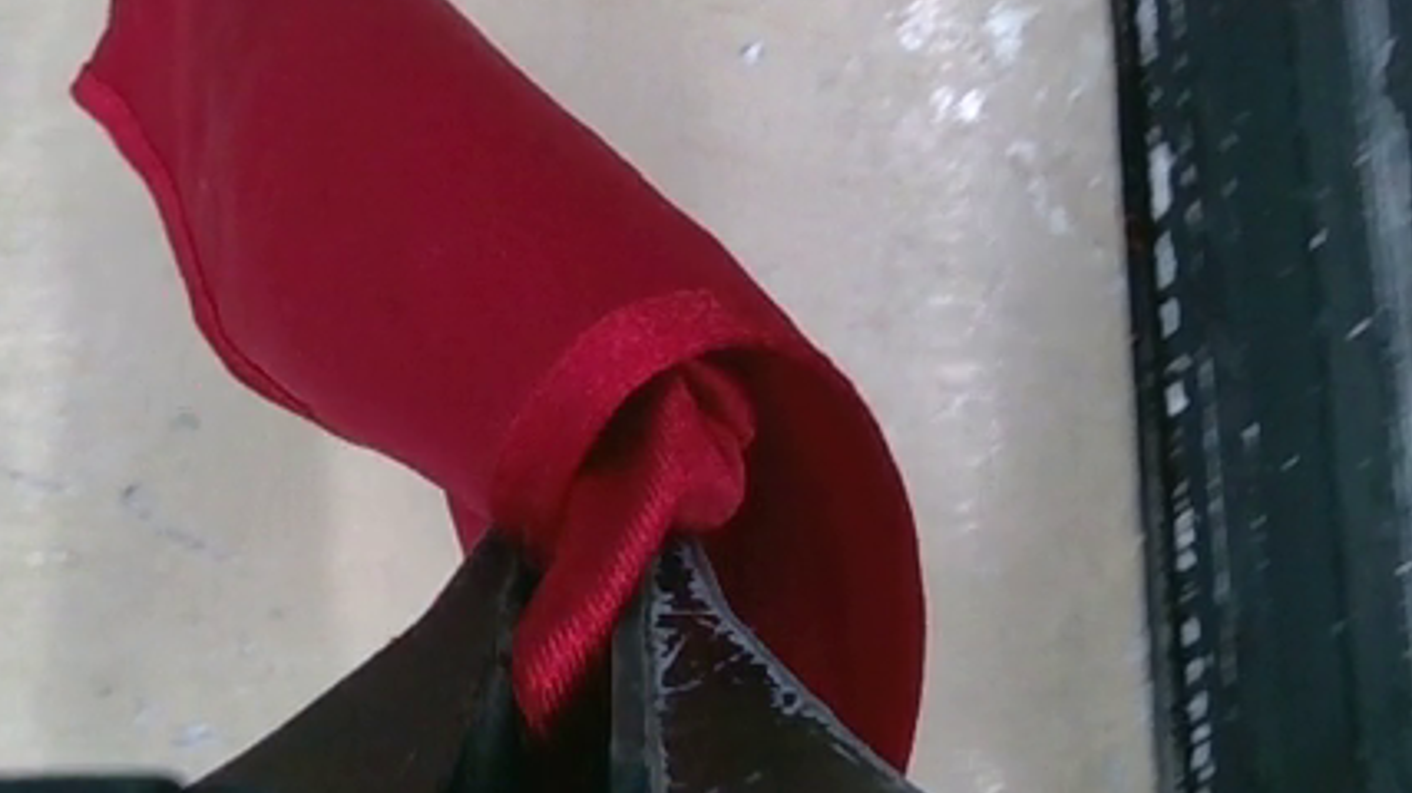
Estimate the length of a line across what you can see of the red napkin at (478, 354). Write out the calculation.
Real size ≈ 4.0 cm
Endpoints: (371, 444), (663, 200)
Size in the image = √((663 - 371)² + (444 - 200)²) = 381 px
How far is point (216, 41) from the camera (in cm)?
19.0
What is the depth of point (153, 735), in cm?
31.7
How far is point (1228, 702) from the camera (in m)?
0.34
